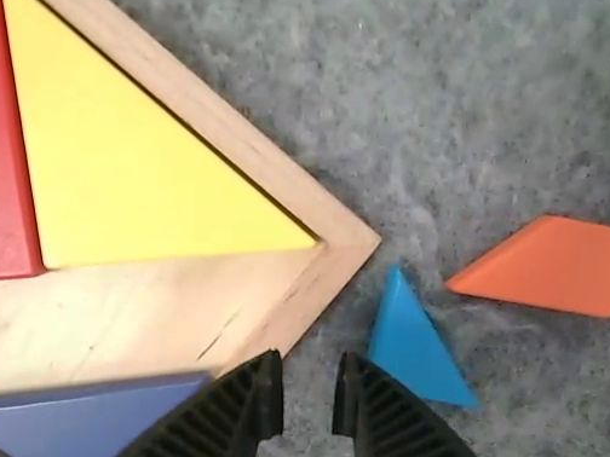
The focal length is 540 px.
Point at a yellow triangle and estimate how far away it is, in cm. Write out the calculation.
Location: (131, 189)
Edges: (42, 252), (165, 110)
Apparent span = sqrt((165 - 42)**2 + (252 - 110)**2) = 188 px
Physical span ~ 4.6 cm
Depth = focal length * physical span / apparent span = 540 * 4.6 / 188 = 13.2 cm
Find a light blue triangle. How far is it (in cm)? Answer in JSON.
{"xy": [407, 348], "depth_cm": 15.0}
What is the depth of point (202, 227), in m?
0.138
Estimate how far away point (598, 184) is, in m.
0.157
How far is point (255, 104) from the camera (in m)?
0.144
